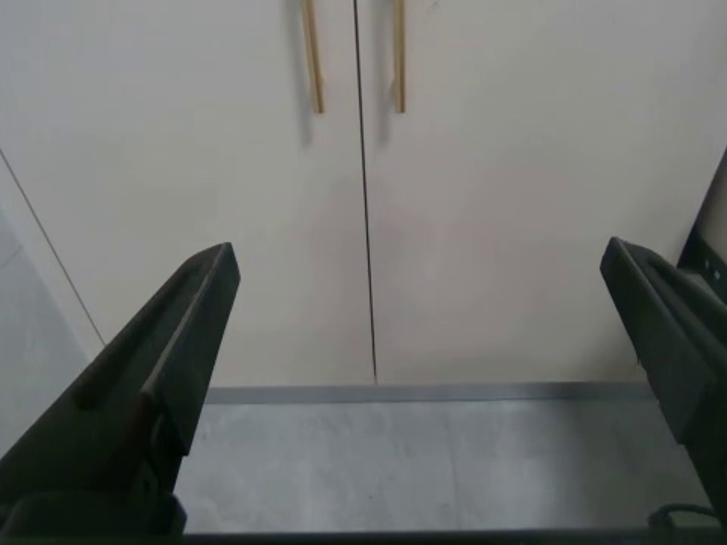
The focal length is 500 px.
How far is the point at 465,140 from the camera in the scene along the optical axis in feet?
1.742

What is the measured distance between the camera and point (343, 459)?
0.813 meters

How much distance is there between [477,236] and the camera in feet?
1.995

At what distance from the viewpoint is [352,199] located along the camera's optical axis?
0.581m

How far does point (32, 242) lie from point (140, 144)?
220 mm

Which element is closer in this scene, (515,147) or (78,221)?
(515,147)

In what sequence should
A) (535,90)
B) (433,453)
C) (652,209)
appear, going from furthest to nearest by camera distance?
(433,453)
(652,209)
(535,90)

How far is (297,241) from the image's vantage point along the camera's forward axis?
620mm

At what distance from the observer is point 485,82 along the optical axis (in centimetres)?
49.3

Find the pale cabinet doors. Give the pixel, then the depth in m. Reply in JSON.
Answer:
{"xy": [511, 180], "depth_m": 0.558}

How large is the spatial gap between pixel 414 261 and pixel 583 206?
21.5 centimetres

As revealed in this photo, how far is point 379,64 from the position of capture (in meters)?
0.487

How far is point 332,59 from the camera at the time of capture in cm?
48.7

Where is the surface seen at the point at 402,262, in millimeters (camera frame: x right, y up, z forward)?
(48, 12, 635)

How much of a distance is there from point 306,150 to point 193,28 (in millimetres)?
156

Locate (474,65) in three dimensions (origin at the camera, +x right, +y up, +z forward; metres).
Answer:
(0.109, 0.203, 0.483)

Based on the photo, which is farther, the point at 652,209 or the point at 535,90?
the point at 652,209

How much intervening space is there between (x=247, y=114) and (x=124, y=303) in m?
0.340
